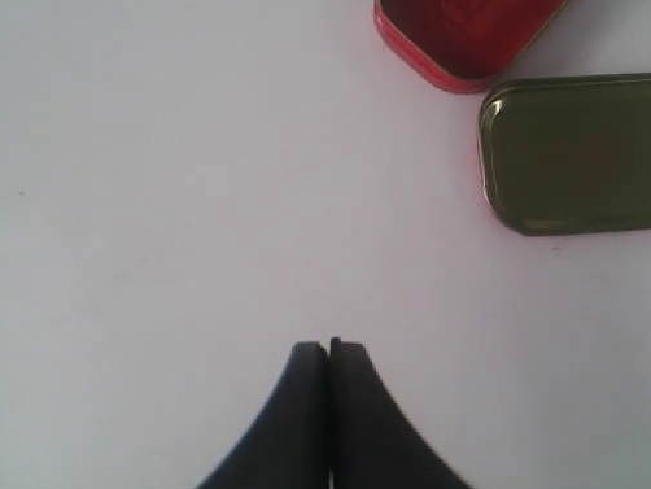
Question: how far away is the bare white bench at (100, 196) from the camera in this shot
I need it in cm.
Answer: 32 centimetres

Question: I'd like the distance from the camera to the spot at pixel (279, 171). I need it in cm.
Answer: 33 centimetres

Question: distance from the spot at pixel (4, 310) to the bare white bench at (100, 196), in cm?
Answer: 7 centimetres

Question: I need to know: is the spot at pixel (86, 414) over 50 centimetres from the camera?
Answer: no

